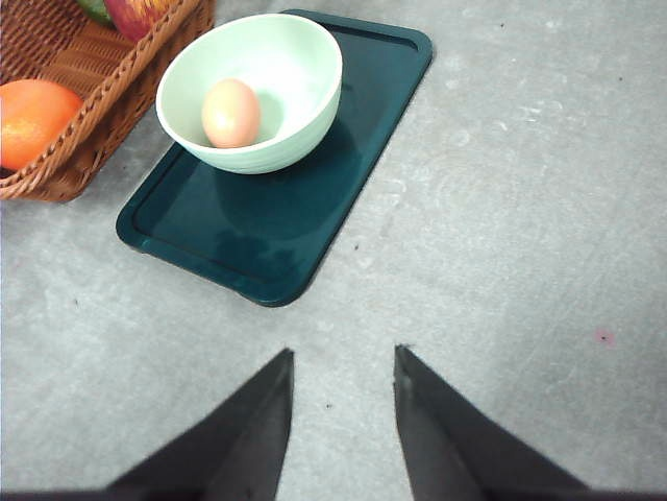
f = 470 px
- depth order the basket at x=63, y=63 vs the tray at x=314, y=199 - farther: the basket
- which farther pixel x=467, y=23 or pixel x=500, y=151: pixel x=467, y=23
- camera-to-egg at x=230, y=114 distance: 34.0 cm
- proximity winner pixel x=545, y=310 vs the bowl at x=282, y=73: pixel x=545, y=310
- pixel x=476, y=462 depth (from camera): 7.3 cm
- pixel x=393, y=239 z-depth: 32.2 cm
